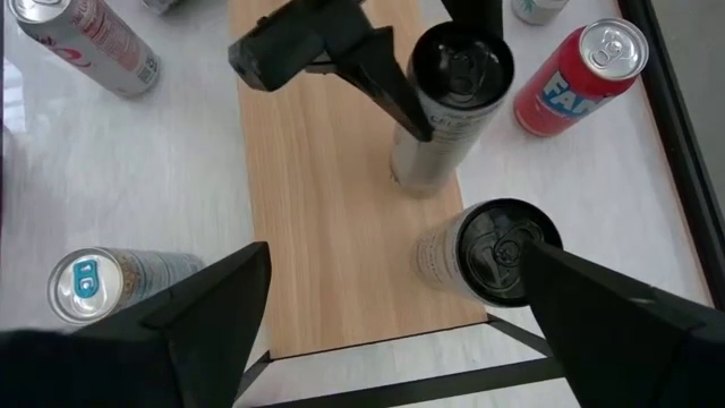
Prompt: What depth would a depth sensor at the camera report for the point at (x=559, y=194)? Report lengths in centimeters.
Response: From the viewpoint of this photo, the point at (x=559, y=194) is 39.5 centimeters away.

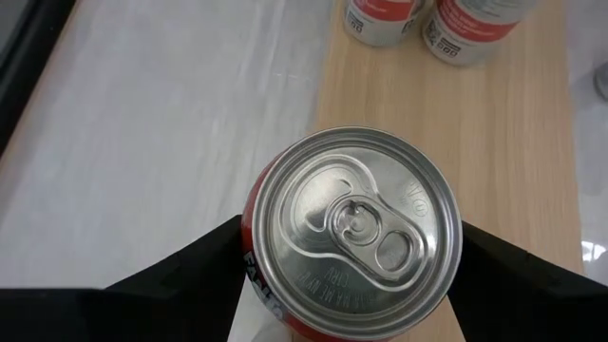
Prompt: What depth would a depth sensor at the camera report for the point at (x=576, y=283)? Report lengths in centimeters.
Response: From the viewpoint of this photo, the point at (x=576, y=283) is 6.0 centimeters away.

